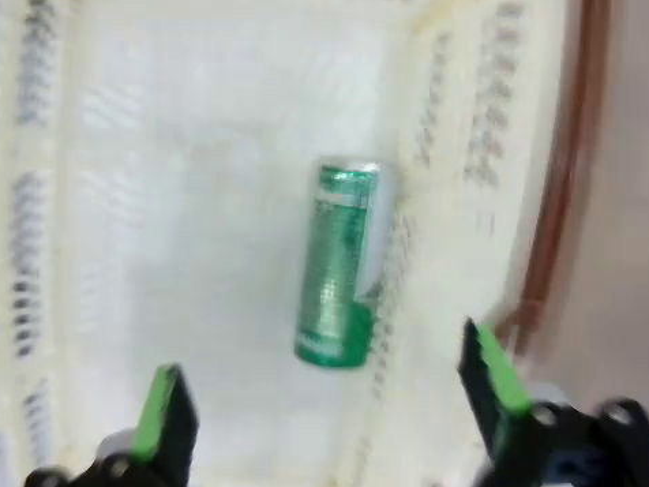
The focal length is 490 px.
Depth estimate for the green can at <340, 265>, please. Give it in inches. Number only.
11.8
Can you tell how far pixel <217, 100> is from the camera (inches)? Number only.
12.2
Pixel <547, 62> — depth (inches)? Number only.
5.7
